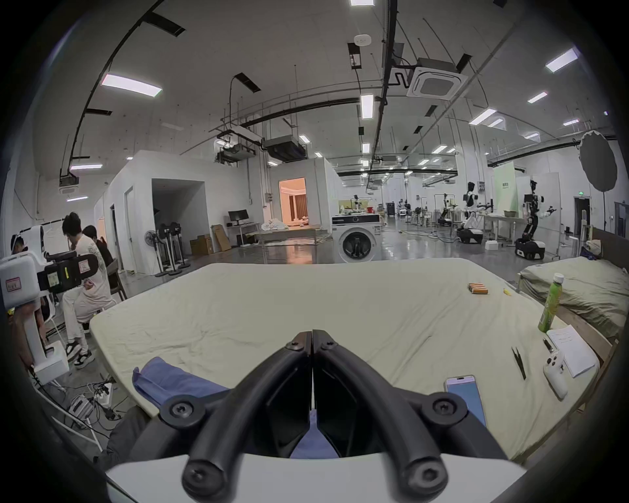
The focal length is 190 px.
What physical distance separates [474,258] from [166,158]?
749.5 centimetres

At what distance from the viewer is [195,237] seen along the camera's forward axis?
5.497 m

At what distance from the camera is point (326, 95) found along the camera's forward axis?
16.499 ft

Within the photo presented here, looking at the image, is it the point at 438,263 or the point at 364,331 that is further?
the point at 438,263

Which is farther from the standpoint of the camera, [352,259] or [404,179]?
[404,179]

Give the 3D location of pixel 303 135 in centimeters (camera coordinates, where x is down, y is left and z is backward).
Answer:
(-576.0, 56.8, -804.0)

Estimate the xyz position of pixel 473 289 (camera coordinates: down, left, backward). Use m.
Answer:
(0.156, -0.654, -0.572)

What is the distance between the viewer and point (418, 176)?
23.978 ft

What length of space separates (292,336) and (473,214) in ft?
17.132

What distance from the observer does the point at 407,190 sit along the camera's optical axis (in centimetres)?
755.8

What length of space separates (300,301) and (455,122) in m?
8.317

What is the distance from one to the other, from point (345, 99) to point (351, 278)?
4941 mm

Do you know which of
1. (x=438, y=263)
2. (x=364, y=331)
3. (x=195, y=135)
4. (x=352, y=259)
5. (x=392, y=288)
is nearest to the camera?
(x=364, y=331)

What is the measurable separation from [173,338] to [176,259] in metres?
5.500

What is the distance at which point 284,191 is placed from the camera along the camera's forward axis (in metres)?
7.506

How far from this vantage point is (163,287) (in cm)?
93.1

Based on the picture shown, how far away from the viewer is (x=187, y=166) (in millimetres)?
4289

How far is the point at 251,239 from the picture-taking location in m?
6.490

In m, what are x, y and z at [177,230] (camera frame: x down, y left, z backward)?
(-0.543, 3.389, -3.775)

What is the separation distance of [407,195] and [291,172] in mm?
5242

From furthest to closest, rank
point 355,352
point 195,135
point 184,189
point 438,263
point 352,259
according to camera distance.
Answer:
point 195,135 → point 184,189 → point 352,259 → point 438,263 → point 355,352

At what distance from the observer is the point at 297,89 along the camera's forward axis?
4704 mm

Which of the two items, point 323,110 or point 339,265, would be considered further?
point 323,110
